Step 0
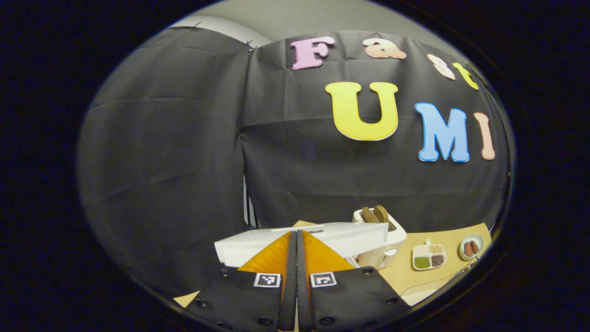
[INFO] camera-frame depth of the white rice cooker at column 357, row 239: 144 mm
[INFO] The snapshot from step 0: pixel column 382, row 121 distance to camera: 536 mm
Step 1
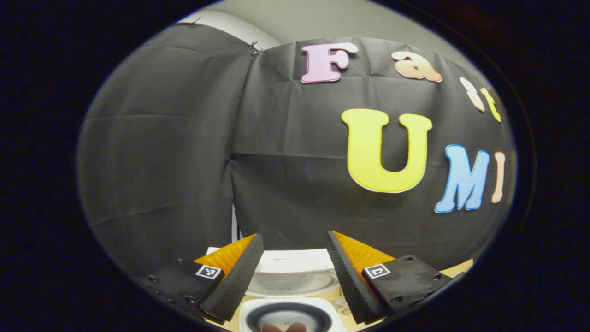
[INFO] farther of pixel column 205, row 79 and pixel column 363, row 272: Pixel column 205, row 79
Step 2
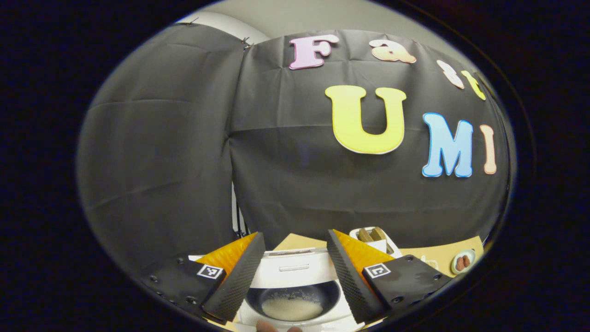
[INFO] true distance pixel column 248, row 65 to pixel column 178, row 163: 823 mm
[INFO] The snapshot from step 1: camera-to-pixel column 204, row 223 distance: 547 mm
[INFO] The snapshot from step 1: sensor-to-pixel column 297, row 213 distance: 577 mm
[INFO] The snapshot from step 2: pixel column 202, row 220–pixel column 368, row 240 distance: 713 mm
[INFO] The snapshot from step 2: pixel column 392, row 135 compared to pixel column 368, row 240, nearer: Pixel column 368, row 240
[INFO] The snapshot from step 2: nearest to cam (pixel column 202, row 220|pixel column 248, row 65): Pixel column 202, row 220
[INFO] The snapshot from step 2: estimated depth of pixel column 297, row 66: 615 mm
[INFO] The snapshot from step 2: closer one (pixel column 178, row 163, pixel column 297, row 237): Pixel column 178, row 163
